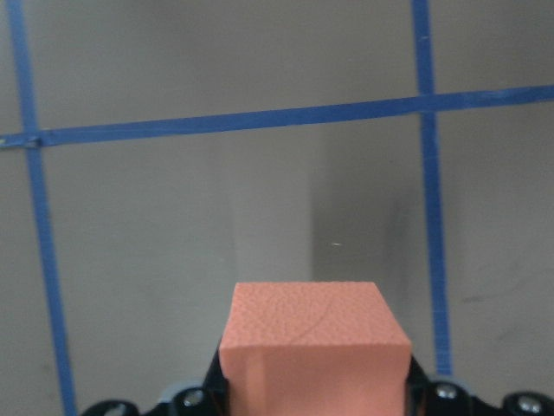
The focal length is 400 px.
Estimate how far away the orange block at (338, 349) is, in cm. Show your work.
True span ≈ 5.7 cm
Edges: (219, 349), (410, 349)
Span in the image = 410 − 219 = 191 px
Depth = focal length × true span ÷ span in the image = 400 × 5.7 ÷ 191 = 11.9 cm
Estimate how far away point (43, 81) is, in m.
0.248
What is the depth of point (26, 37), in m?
0.247
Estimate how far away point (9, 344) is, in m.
0.265
